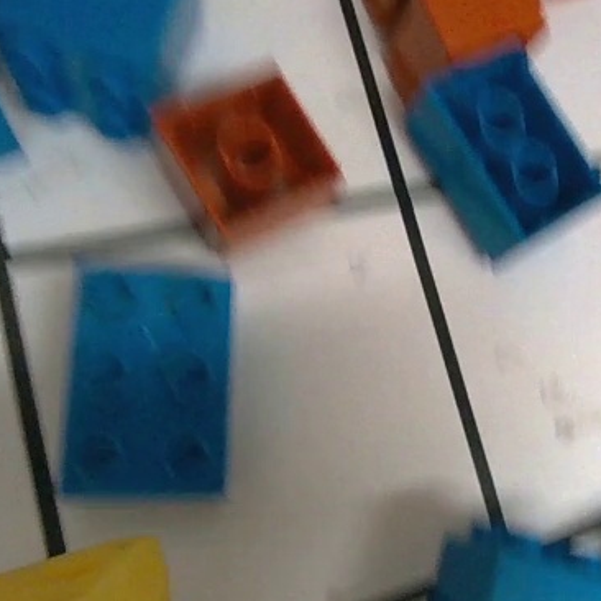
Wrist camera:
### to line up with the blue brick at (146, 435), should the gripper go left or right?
Left

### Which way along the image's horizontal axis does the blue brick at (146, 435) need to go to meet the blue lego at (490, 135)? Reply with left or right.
Right

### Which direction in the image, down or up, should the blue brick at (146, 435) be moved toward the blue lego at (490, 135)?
Up

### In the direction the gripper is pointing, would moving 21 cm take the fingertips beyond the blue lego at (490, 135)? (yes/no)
Yes

